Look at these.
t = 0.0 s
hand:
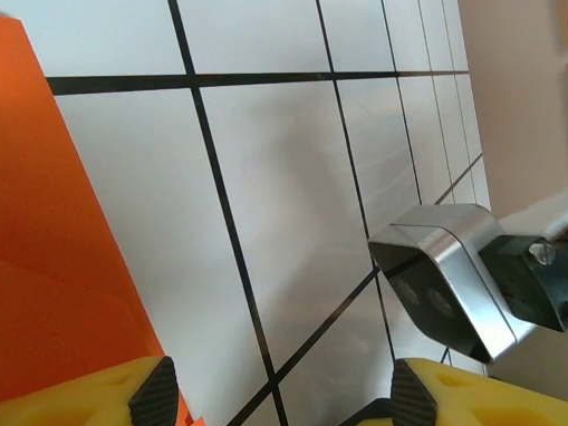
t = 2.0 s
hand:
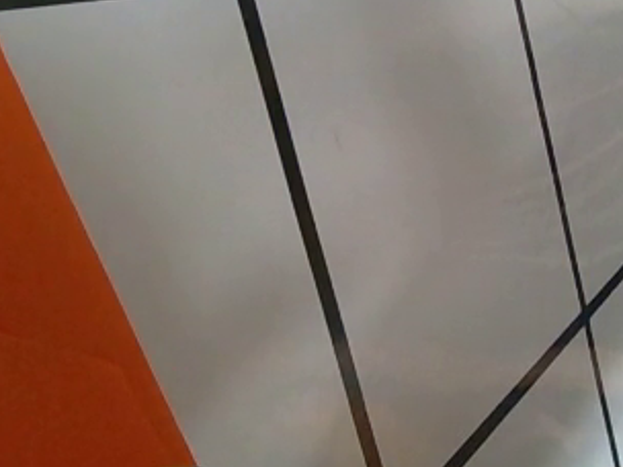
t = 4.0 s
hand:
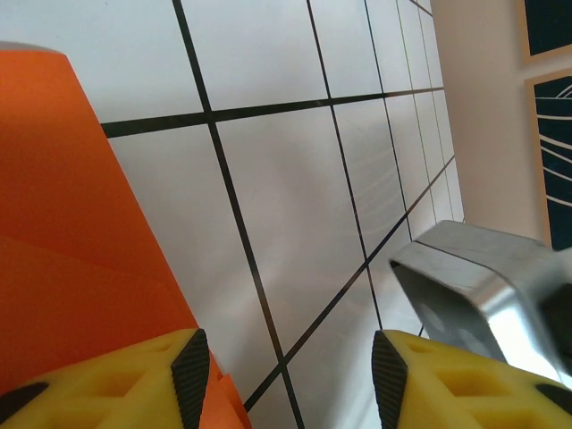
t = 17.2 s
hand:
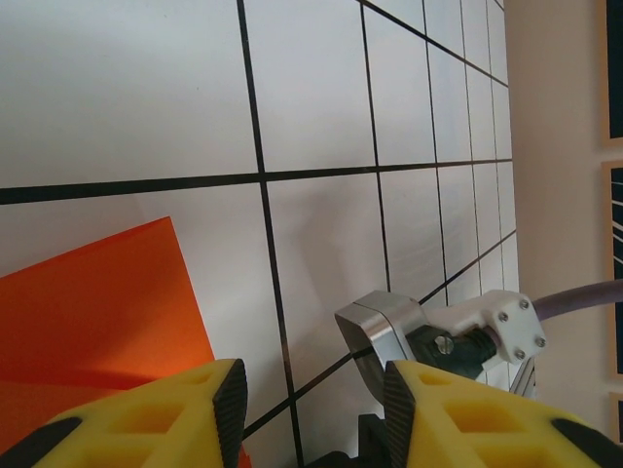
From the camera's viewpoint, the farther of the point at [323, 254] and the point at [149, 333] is the point at [323, 254].
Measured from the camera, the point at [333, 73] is 20.4 cm away.
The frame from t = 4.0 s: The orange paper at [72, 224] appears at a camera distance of 8.1 cm.
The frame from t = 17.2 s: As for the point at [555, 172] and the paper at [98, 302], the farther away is the point at [555, 172].
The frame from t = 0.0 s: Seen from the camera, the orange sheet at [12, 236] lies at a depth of 8.3 cm.
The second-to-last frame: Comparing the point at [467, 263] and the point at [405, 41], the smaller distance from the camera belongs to the point at [467, 263].
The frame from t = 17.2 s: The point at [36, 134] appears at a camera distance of 9.9 cm.
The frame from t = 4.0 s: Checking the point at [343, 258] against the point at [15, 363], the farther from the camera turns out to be the point at [343, 258].
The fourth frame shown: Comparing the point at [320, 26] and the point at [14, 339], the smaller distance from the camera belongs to the point at [14, 339].
